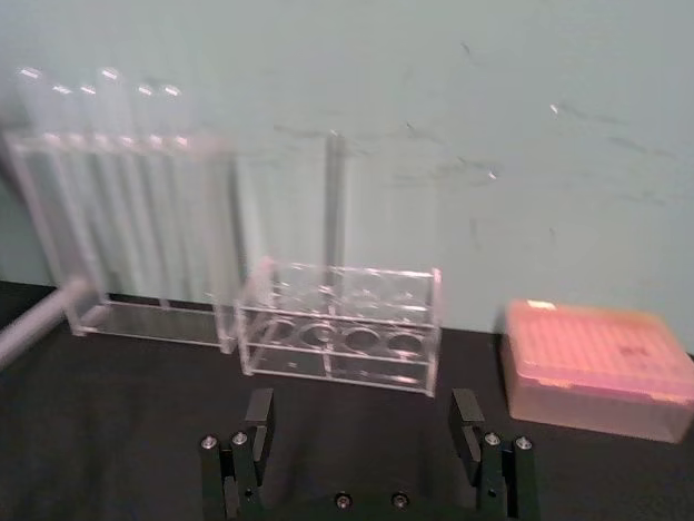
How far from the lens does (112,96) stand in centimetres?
31.0

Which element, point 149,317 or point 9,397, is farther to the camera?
point 149,317

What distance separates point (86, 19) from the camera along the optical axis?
34.7 centimetres

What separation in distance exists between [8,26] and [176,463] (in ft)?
1.24

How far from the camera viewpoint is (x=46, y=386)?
34.6cm

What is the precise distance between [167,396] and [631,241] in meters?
0.39

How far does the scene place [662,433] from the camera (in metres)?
0.30

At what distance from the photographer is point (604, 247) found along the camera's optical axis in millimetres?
354

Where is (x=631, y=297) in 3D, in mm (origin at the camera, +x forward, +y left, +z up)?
(369, -240, -32)

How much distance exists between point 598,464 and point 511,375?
76 mm

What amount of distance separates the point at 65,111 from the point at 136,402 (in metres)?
0.23

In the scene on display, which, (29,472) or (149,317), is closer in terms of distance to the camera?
(29,472)

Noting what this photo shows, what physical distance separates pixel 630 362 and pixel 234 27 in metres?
0.37

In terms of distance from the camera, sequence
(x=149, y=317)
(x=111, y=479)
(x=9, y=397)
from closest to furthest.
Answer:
(x=111, y=479) < (x=9, y=397) < (x=149, y=317)

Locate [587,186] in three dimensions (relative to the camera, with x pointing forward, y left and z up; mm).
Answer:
(335, -184, 57)

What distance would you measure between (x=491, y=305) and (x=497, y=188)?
0.11m

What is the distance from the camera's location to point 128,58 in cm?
35.5

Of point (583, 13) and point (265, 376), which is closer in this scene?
point (583, 13)

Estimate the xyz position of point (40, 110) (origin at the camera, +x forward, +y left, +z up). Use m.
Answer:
(0.331, 0.235, 0.115)

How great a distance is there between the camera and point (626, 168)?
32.4 cm

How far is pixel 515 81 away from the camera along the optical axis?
0.31 metres

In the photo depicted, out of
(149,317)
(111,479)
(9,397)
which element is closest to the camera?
(111,479)

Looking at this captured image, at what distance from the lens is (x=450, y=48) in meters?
0.31
